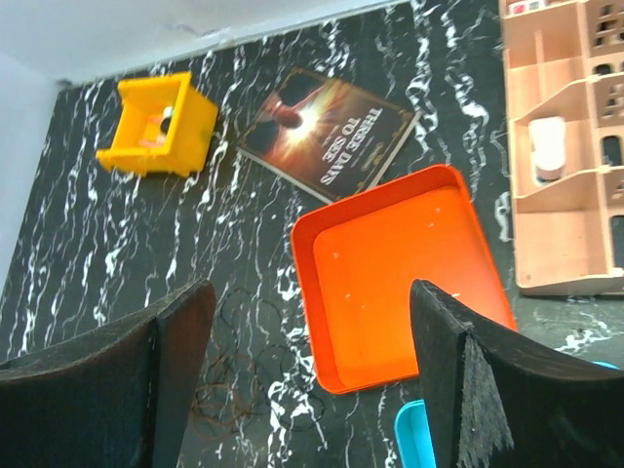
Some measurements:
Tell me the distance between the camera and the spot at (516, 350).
3.1 inches
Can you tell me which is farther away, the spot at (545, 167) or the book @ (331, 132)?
the book @ (331, 132)
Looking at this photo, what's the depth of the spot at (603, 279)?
11.7 inches
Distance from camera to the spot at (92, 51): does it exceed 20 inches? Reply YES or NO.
YES
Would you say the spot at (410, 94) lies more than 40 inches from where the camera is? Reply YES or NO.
NO
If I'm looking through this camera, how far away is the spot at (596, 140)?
12.4 inches
